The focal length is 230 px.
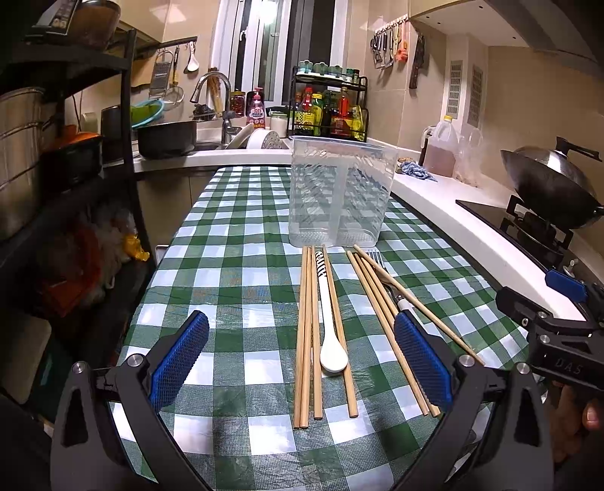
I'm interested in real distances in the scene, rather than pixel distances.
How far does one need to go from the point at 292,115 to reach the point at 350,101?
0.361 m

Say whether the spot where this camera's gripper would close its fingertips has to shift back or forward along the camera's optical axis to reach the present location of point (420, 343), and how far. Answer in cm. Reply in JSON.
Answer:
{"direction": "back", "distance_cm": 5.0}

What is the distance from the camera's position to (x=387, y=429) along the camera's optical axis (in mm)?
124

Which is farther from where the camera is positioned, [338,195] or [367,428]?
[338,195]

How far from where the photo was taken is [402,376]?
166 mm

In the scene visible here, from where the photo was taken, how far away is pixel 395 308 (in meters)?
0.236

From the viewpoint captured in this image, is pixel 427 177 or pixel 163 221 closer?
pixel 427 177

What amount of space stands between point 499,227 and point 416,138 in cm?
67.0

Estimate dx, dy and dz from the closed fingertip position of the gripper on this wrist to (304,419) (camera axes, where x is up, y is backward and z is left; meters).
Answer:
(-0.090, -0.003, -0.001)

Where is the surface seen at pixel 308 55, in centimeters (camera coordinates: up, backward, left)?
(112.4, -103.3, -3.6)

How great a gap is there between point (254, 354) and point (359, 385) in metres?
0.092

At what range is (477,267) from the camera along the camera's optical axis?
1.025 ft

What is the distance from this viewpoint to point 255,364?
0.173m

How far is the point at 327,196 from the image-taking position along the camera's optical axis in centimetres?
30.6

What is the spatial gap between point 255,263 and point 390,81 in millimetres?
1047

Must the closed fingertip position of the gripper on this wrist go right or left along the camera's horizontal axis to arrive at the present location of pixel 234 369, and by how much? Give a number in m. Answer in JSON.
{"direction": "left", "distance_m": 0.056}

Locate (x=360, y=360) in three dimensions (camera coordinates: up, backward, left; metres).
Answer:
(-0.101, -0.182, -0.050)

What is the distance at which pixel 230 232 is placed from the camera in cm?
35.4

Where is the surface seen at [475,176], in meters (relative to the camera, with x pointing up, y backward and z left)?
(0.277, -0.717, -0.693)

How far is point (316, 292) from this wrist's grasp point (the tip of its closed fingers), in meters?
0.124

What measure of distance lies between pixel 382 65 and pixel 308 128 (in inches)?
20.19

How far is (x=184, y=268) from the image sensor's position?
26.6 cm

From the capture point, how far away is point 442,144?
2.318ft

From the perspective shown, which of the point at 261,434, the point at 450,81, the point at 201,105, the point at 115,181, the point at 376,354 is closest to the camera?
the point at 261,434

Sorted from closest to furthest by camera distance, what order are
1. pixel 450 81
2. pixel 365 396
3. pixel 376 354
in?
pixel 365 396 < pixel 376 354 < pixel 450 81

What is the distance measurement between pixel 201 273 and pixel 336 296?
0.162 metres

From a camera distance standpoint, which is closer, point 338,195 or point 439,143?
point 338,195
